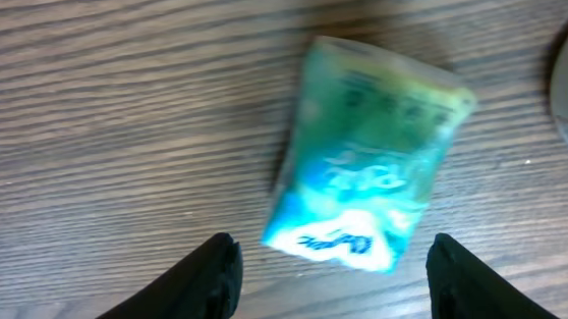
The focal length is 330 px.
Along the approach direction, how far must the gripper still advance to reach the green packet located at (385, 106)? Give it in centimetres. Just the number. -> 2.1
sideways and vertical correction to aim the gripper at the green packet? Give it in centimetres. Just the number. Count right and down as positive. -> (1.9, -3.7)
